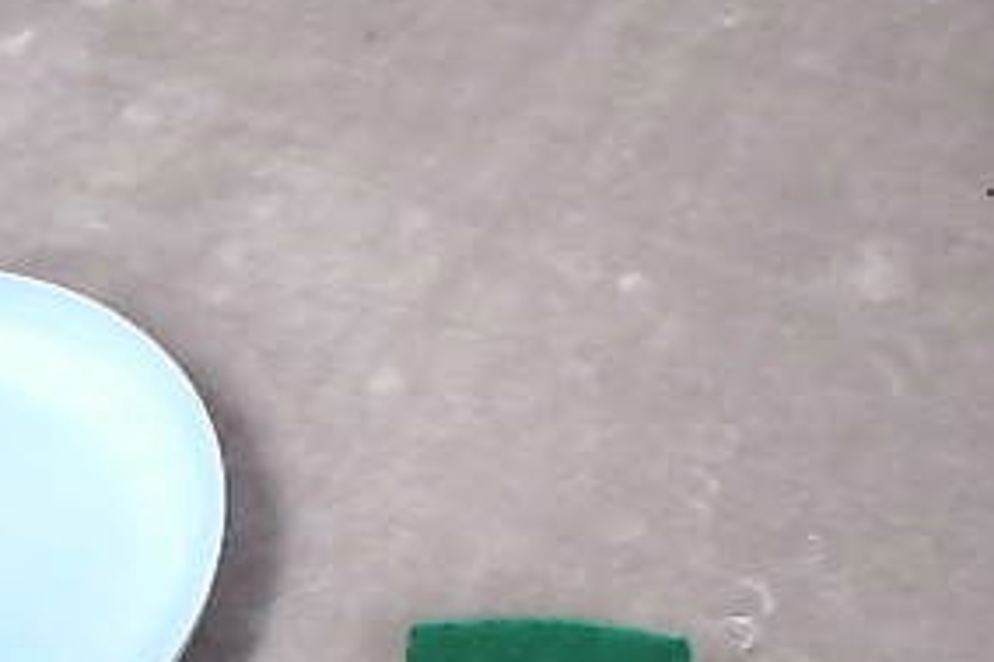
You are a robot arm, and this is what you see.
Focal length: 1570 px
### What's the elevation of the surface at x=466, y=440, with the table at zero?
Its height is 0.0 centimeters.

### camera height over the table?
The camera is at 34.7 centimeters.

